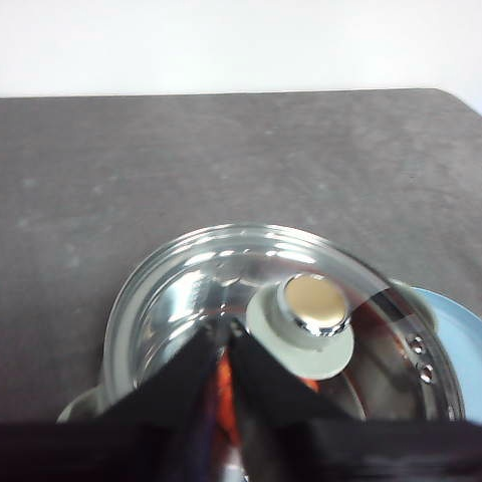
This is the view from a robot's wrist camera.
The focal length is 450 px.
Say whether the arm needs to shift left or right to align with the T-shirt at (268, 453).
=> No T-shirt in view
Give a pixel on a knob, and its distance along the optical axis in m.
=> (302, 323), 0.254 m
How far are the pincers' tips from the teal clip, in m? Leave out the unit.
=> No teal clip in this image
